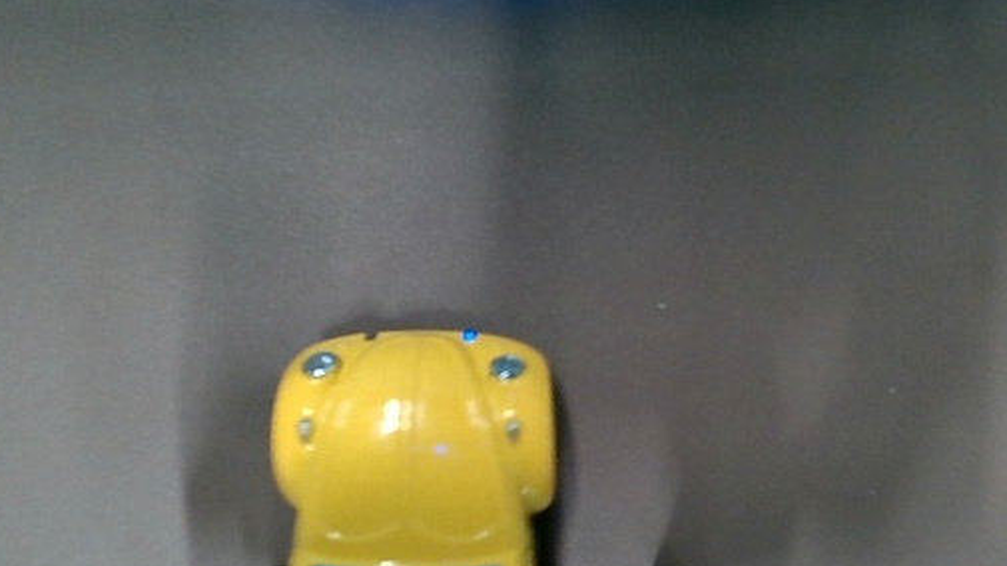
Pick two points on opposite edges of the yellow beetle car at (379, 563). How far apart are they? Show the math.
Real span ~ 3.9 cm
Opposite edges: (290, 563), (535, 563)
Span in pixels = 535 - 290 = 245 px
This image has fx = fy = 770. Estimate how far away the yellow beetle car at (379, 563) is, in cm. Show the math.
Depth = focal length * real span / span in pixels = 770 * 3.9 / 245 = 12.3 cm
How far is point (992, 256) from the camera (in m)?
0.14
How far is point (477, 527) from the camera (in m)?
0.12
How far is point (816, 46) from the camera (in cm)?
13.5
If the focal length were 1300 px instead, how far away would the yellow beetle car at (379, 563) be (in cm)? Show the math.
Depth = focal length * real span / span in pixels = 1300 * 3.9 / 245 = 20.7 cm
